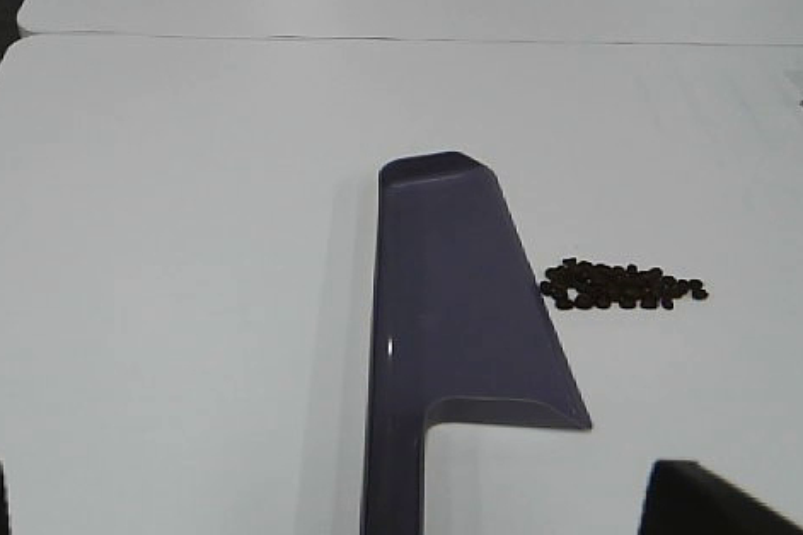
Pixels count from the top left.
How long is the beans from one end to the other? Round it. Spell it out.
ten centimetres
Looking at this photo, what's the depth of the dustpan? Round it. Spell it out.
forty-seven centimetres
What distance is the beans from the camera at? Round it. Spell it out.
fifty centimetres
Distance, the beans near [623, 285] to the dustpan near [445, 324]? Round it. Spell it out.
twelve centimetres
